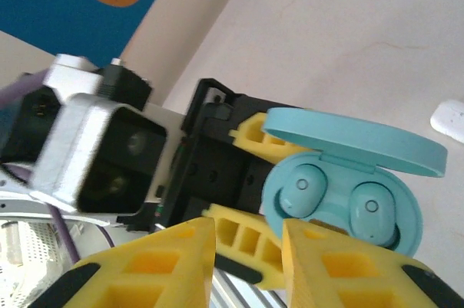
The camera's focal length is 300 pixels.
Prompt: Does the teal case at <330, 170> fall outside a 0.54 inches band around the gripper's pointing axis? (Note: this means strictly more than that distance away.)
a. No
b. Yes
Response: b. Yes

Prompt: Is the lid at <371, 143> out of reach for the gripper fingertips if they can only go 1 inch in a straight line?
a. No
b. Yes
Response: b. Yes

